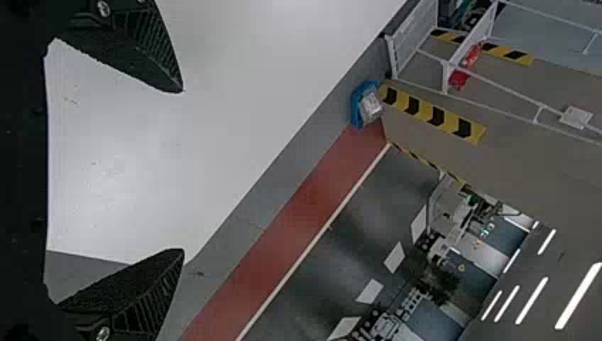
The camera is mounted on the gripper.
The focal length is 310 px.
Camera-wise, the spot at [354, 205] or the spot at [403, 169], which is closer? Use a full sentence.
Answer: Weighing the spot at [354, 205] against the spot at [403, 169] for camera distance, the nearer is the spot at [354, 205].
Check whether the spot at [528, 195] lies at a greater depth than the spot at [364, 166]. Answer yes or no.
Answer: no
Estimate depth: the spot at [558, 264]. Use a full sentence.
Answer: The distance between the lens and the spot at [558, 264] is 21.9 feet.
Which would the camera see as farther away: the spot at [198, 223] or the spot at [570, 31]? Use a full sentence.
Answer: Comparing the spot at [198, 223] with the spot at [570, 31], the object at greater depth is the spot at [570, 31].
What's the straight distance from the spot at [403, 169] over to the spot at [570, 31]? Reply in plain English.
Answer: Straight-line distance, the spot at [403, 169] to the spot at [570, 31]: 7.2 feet.
